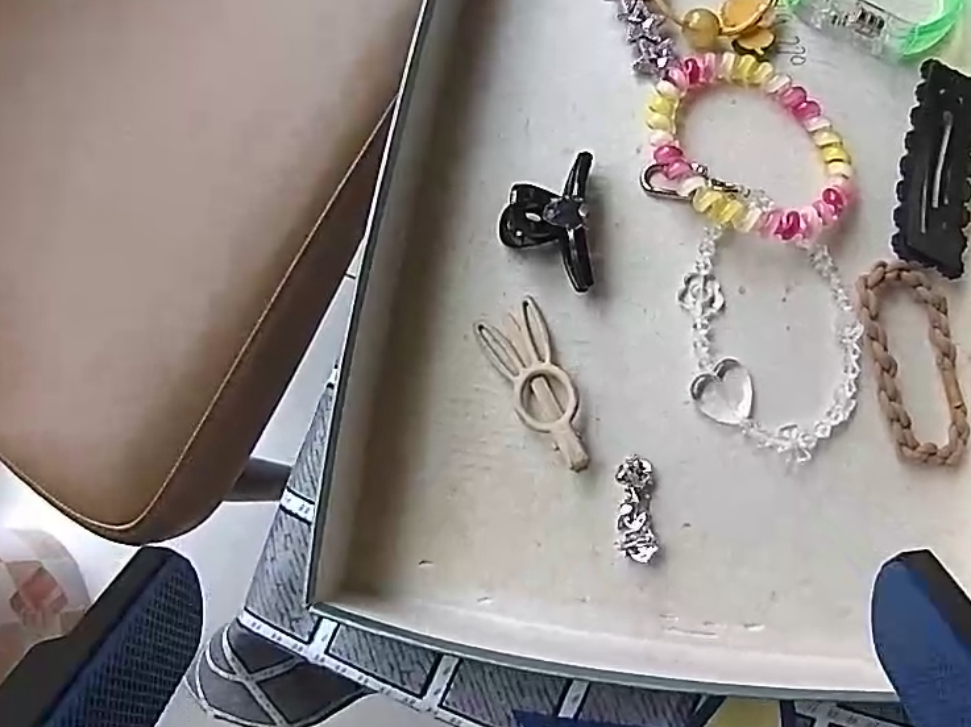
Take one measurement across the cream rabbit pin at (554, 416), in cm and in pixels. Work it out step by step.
True size ≈ 5.4 cm
Endpoints: (506, 319), (582, 471)
Apparent size = √((582 - 506)² + (471 - 319)²) = 170 px
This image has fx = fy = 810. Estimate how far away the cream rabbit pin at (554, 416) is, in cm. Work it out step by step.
Distance from the camera = focal length · true size / apparent size = 810 · 5.4 / 170 = 25.7 cm
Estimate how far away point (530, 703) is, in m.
0.233
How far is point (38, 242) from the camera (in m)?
0.409
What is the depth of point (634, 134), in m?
0.267
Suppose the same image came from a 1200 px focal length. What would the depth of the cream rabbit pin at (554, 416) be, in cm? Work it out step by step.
Distance from the camera = focal length · true size / apparent size = 1200 · 5.4 / 170 = 38.1 cm
